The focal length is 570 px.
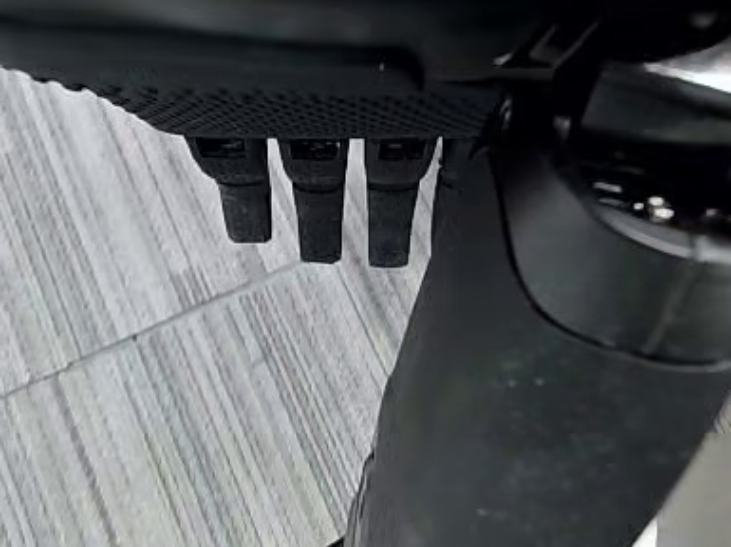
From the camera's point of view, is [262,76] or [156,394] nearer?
[262,76]

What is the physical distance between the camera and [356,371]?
1.965 ft

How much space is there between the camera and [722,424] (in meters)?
0.549

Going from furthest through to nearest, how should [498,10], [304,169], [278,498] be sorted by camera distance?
[278,498]
[304,169]
[498,10]

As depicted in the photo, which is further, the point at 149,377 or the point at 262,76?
the point at 149,377

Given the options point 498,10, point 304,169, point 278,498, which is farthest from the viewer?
point 278,498

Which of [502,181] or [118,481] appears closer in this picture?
[502,181]

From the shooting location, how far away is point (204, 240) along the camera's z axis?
0.623 m

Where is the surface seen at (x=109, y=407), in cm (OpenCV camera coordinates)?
(-26.9, 13.9, 61.3)

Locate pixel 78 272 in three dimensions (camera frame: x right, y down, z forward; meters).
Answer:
(-0.313, -0.002, 0.629)

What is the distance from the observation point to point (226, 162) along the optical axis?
12.1cm

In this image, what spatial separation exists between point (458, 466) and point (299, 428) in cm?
54.6

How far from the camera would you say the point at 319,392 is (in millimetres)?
600

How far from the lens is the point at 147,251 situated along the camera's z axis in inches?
24.64

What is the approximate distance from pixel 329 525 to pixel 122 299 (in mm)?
320

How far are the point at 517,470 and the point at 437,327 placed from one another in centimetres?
2.0

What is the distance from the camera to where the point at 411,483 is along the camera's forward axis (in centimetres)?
8.3

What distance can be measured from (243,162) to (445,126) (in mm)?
64

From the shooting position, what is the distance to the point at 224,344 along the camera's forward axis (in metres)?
0.611

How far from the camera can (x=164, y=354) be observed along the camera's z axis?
61.4 centimetres

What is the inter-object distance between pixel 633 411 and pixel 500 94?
0.120ft

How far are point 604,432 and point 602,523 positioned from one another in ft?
0.048

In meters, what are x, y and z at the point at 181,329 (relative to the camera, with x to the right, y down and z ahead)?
(-0.196, 0.059, 0.615)
